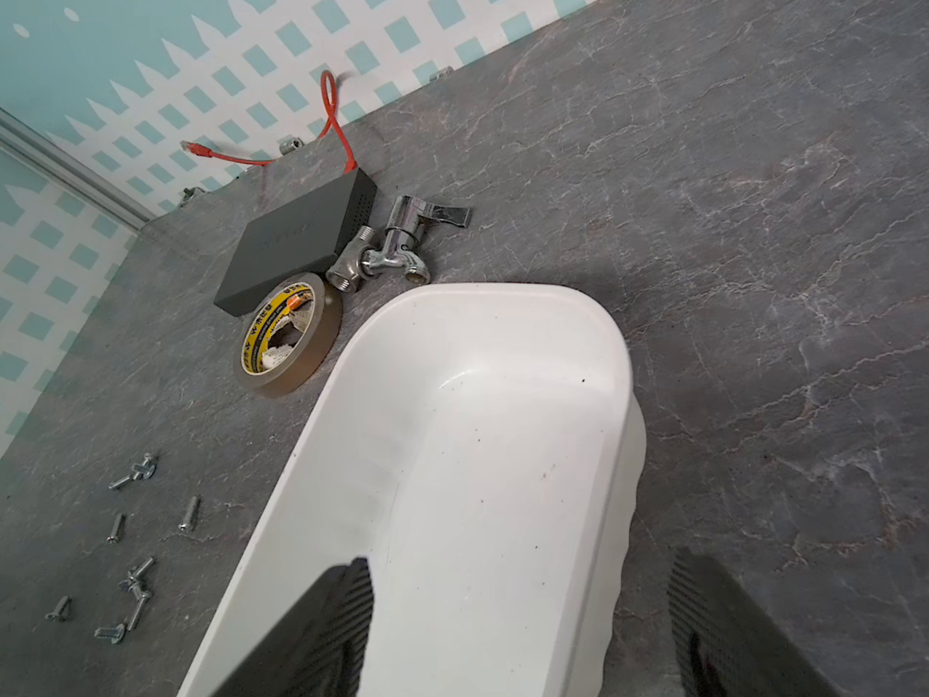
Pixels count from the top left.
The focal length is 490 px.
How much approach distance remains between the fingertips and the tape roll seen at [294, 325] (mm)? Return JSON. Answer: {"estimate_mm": 292}
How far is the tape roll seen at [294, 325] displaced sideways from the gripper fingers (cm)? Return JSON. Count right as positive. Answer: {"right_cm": -18.7}
